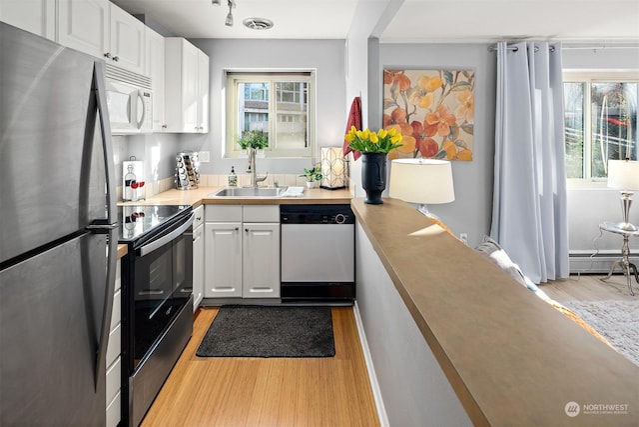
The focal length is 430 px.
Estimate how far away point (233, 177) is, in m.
4.125
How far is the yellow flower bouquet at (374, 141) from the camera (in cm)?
233.8
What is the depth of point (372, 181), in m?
2.414
